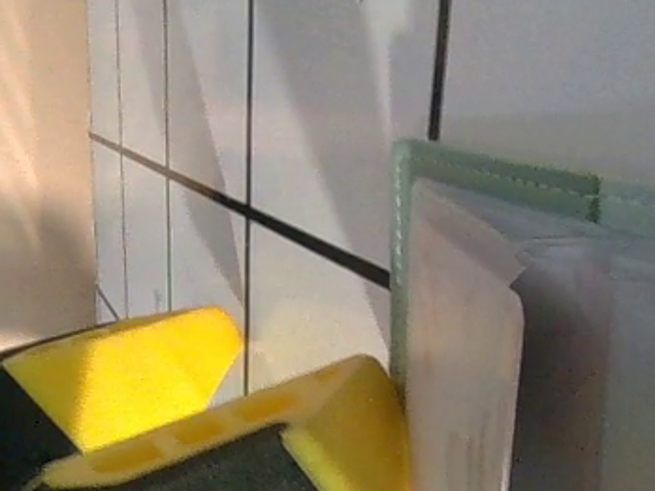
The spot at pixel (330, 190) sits 7 in from the camera.
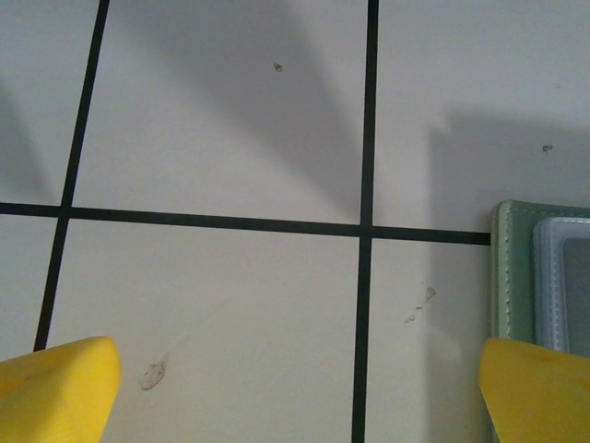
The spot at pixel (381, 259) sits 4 in from the camera.
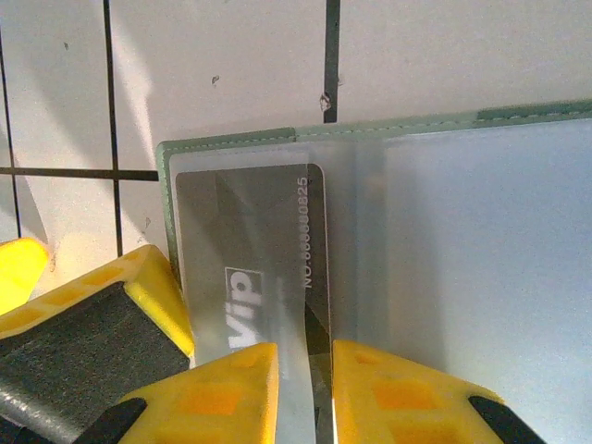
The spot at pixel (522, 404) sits 3 in from the camera.
